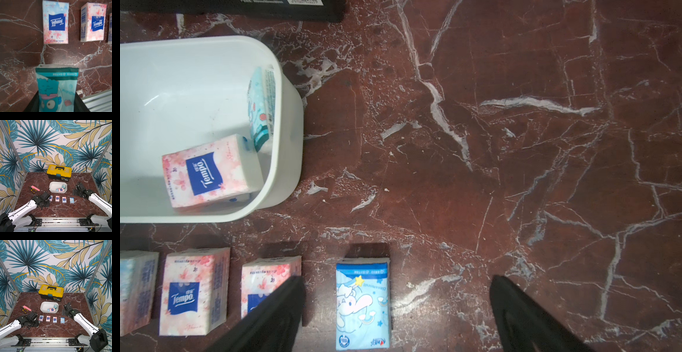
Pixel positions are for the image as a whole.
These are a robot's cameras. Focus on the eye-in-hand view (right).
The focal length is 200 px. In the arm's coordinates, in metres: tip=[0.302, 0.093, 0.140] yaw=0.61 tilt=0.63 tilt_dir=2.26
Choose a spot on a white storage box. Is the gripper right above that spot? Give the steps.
White storage box: pixel (284, 122)
Spot straight below the gripper: (404, 241)
Offset right in the picture ≈ -0.111 m
Offset up in the picture ≈ 0.108 m
Picture right, in the arm's axes = (cos(yaw), sin(yaw)) = (cos(0.61), sin(0.61)) = (0.820, 0.573)
Picture up, in the arm's axes = (-sin(yaw), cos(yaw)) = (-0.573, 0.820)
Move = offset right * picture right + offset up * picture up = -0.111 * (0.820, 0.573) + 0.108 * (-0.573, 0.820) = (-0.153, 0.025) m
Target = tip + move = (0.302, 0.093) + (-0.153, 0.025) = (0.149, 0.118) m
Length of the move = sqrt((-0.153)^2 + 0.025^2) = 0.155 m
Lined up (within 0.02 m)? 0.155 >= 0.02, so no
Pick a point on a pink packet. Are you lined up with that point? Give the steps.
Pink packet: pixel (208, 174)
Spot straight below the gripper: (404, 241)
Offset right in the picture ≈ -0.182 m
Offset up in the picture ≈ 0.063 m
Picture right, in the arm's axes = (cos(yaw), sin(yaw)) = (cos(0.61), sin(0.61)) = (0.820, 0.573)
Picture up, in the arm's axes = (-sin(yaw), cos(yaw)) = (-0.573, 0.820)
Move = offset right * picture right + offset up * picture up = -0.182 * (0.820, 0.573) + 0.063 * (-0.573, 0.820) = (-0.185, -0.053) m
Target = tip + move = (0.302, 0.093) + (-0.185, -0.053) = (0.117, 0.040) m
Length of the move = sqrt((-0.185)^2 + (-0.053)^2) = 0.192 m
Lined up (within 0.02 m)? 0.192 >= 0.02, so no
